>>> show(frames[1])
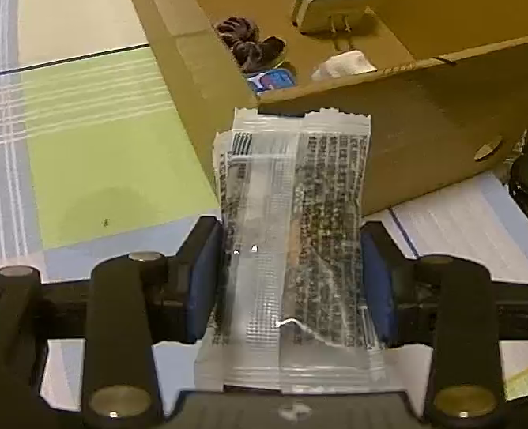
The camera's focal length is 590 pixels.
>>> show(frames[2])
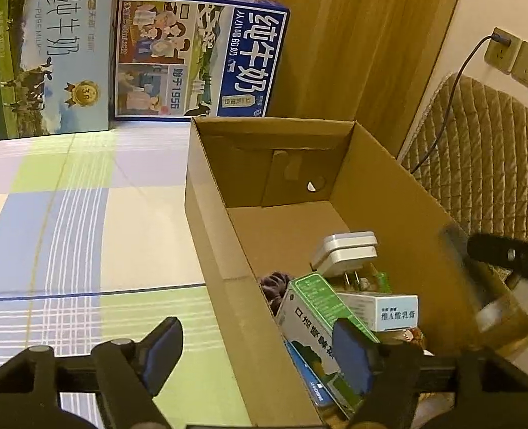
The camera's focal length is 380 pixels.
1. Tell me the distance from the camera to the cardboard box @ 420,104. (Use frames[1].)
approximately 30.8 cm
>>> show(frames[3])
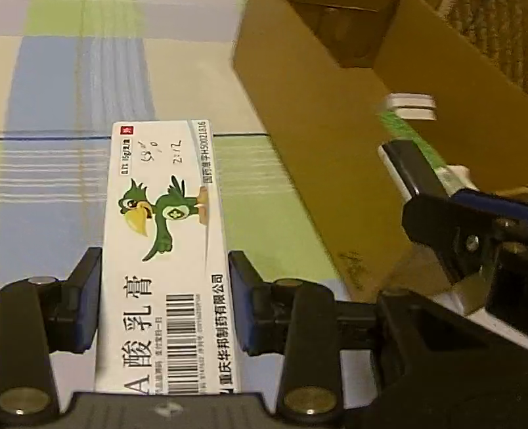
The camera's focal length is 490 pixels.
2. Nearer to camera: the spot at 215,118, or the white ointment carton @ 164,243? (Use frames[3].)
the white ointment carton @ 164,243
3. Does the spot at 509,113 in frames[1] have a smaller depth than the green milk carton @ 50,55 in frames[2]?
yes
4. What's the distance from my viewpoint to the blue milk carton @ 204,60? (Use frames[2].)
approximately 58.6 cm
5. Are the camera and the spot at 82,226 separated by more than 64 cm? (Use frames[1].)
no
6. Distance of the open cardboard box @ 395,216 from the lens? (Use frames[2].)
approximately 41.3 cm
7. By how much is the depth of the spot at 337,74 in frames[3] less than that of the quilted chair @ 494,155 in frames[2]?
30.5 cm
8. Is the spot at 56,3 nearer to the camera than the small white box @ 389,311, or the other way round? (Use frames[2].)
the small white box @ 389,311
